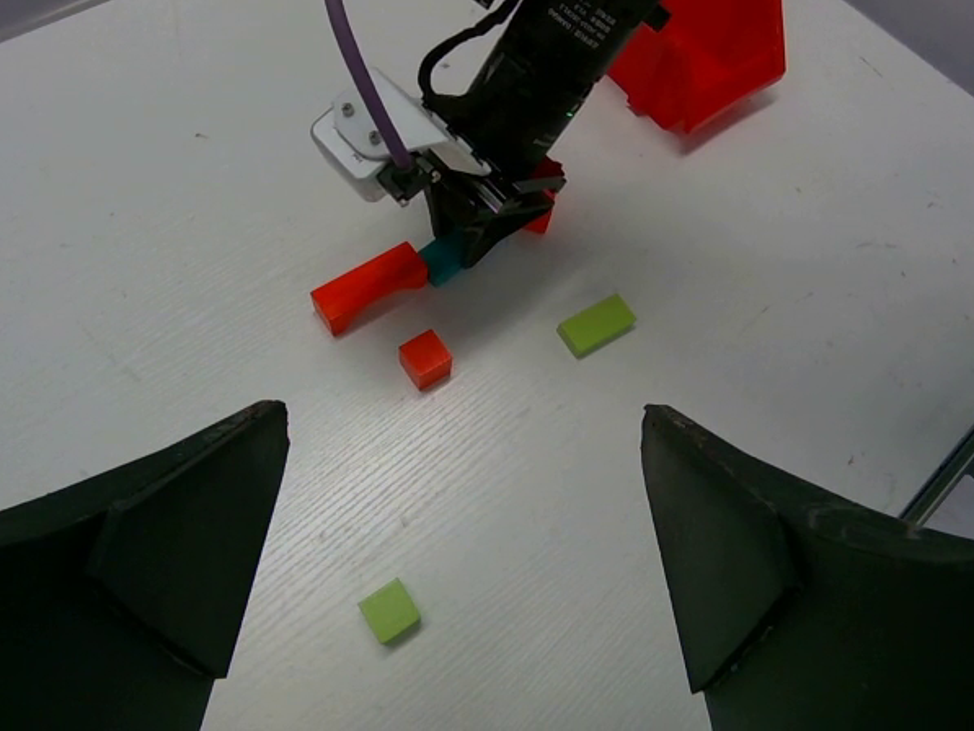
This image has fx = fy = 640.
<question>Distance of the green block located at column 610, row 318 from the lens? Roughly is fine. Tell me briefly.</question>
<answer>Estimated at 44 cm.</answer>
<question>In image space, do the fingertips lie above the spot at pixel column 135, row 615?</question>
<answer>Yes.</answer>
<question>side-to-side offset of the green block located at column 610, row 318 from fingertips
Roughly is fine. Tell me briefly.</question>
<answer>Looks like 9 cm to the right.</answer>
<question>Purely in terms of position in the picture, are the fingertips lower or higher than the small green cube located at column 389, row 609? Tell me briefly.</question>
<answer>In the picture, the fingertips appear higher than the small green cube located at column 389, row 609.</answer>
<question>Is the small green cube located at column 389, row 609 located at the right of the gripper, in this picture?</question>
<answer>no</answer>
